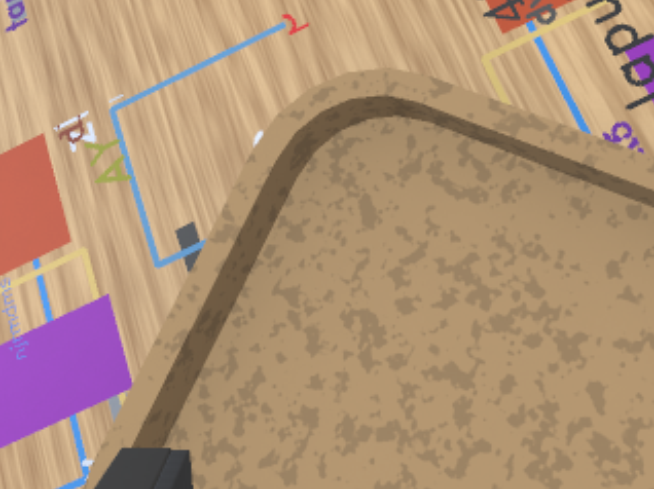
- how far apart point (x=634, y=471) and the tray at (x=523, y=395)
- Roughly 2.8 centimeters in a straight line.
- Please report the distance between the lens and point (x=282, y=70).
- 23.3 centimeters.
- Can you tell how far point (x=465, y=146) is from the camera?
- 20.9 centimeters or so.
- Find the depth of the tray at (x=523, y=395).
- Close to 19.3 centimeters.
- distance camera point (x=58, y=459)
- Roughly 23.1 centimeters from the viewpoint.
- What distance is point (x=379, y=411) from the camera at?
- Roughly 20.3 centimeters from the viewpoint.
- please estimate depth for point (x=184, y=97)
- 24.2 centimeters or so.
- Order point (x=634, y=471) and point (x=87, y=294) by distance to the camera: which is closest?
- It's point (x=634, y=471).
